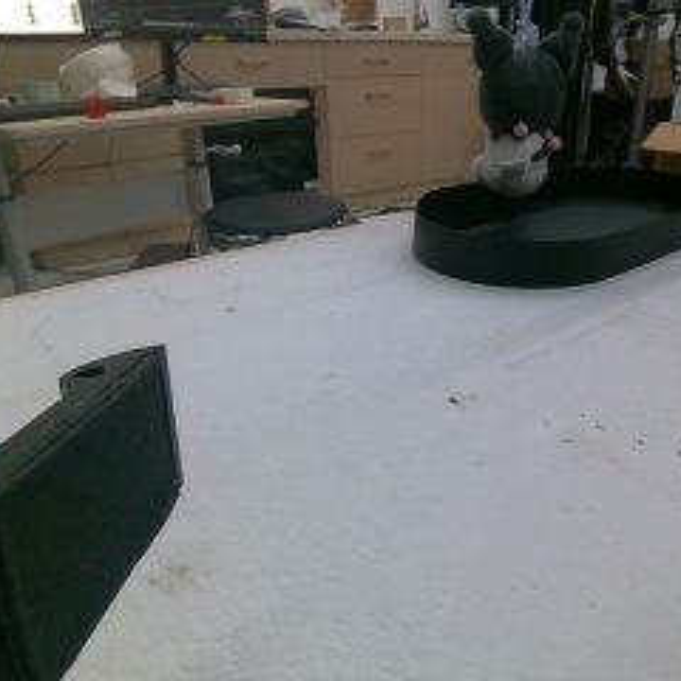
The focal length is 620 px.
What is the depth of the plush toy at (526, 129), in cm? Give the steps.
Actual size ~ 11.0 cm
Opposite edges: (526, 46), (526, 194)
Size in pixels = 194 - 46 = 148 px
Distance = focal length * actual size / size in pixels = 620 * 11.0 / 148 = 46.1 cm
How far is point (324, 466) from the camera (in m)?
0.219
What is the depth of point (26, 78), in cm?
202.1
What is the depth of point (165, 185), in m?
1.906
